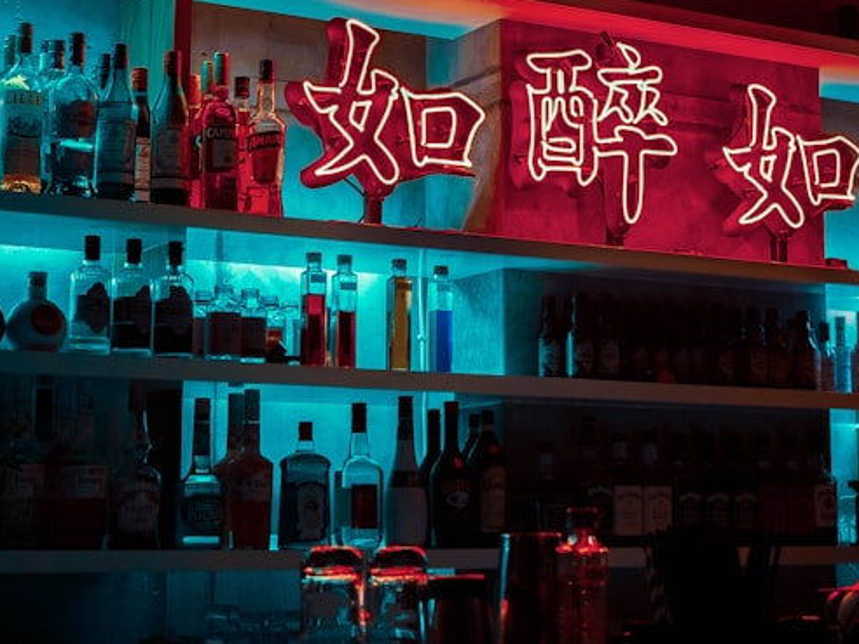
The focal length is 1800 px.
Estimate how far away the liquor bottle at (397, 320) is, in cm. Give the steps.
Opposite edges: (399, 258), (399, 370)
True span ≈ 24.3 cm
Span in pixels = 370 - 258 = 112 px
Depth = focal length · true span / span in pixels = 1800 · 24.3 / 112 = 390.5 cm
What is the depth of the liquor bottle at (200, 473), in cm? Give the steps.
Opposite edges: (200, 397), (200, 546)
True span ≈ 28.3 cm
Span in pixels = 546 - 397 = 149 px
Depth = focal length · true span / span in pixels = 1800 · 28.3 / 149 = 341.9 cm
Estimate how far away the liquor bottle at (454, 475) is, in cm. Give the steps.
Opposite edges: (446, 402), (455, 547)
True span ≈ 30.8 cm
Span in pixels = √((455 - 446)² + (547 - 402)²) = 145 px
Depth = focal length · true span / span in pixels = 1800 · 30.8 / 145 = 382.3 cm
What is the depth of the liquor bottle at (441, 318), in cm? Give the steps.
Opposite edges: (441, 264), (440, 372)
True span ≈ 23.8 cm
Span in pixels = √((441 - 440)² + (372 - 264)²) = 108 px
Depth = focal length · true span / span in pixels = 1800 · 23.8 / 108 = 396.7 cm
